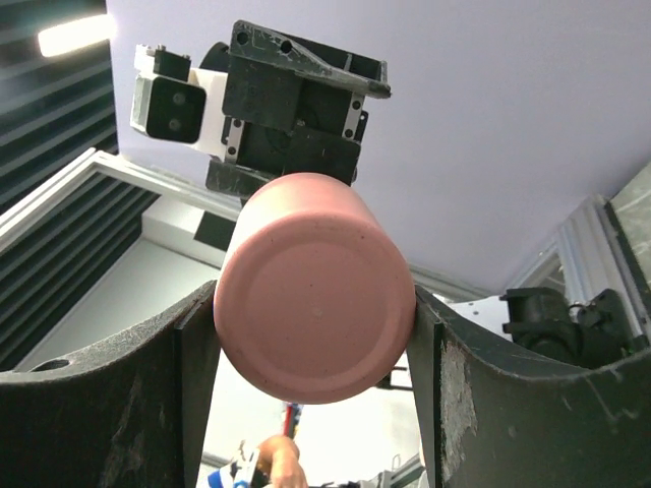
- I need to know if the spot at pixel (161,184) is closer than 300 millimetres to the camera.
A: No
B: Yes
- A
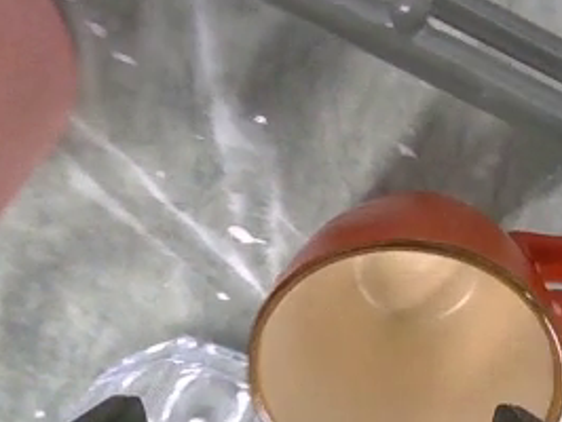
- I need to know if the spot at pixel (39,420) is closer than 200 millimetres to the camera.
A: No
B: Yes
- A
